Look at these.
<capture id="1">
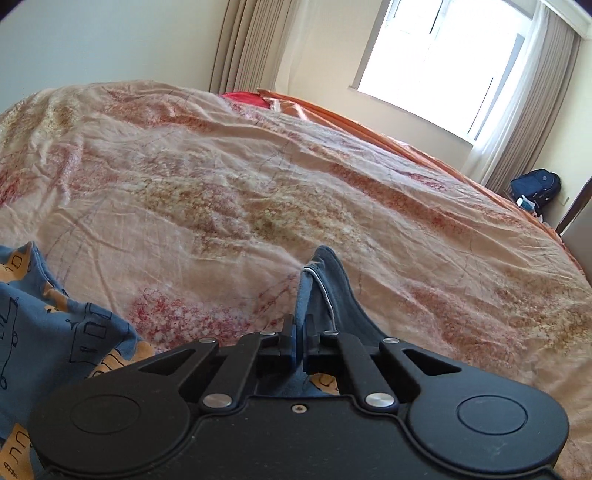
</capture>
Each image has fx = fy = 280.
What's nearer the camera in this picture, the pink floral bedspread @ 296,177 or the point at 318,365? The point at 318,365
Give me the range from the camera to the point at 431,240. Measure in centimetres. 36.0 centimeters
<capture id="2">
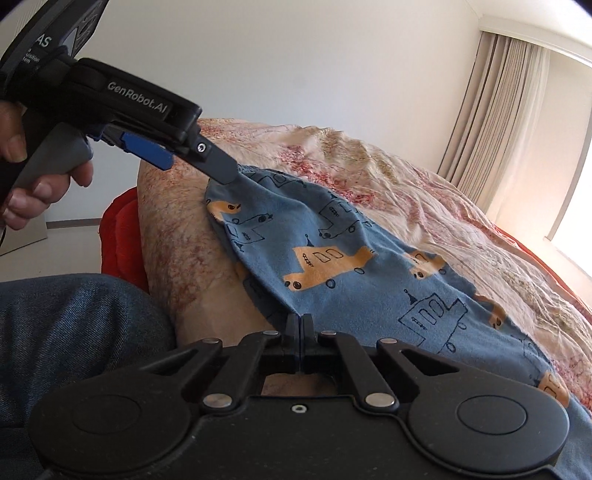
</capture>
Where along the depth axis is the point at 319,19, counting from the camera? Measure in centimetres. 115.2 centimeters
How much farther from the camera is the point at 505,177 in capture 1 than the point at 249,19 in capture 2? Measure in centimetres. 92.4 centimeters
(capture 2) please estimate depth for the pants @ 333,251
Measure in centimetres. 25.1 centimeters
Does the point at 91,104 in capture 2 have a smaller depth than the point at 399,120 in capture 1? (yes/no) Yes
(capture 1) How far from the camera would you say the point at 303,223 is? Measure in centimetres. 30.6 centimeters
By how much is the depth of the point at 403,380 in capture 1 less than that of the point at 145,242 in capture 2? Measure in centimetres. 19.9 centimeters
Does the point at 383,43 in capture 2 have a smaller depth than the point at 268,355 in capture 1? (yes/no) No
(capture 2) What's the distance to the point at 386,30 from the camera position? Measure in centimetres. 135.0 centimeters
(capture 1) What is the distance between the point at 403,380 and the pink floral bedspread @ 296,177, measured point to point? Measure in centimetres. 35.3 centimeters
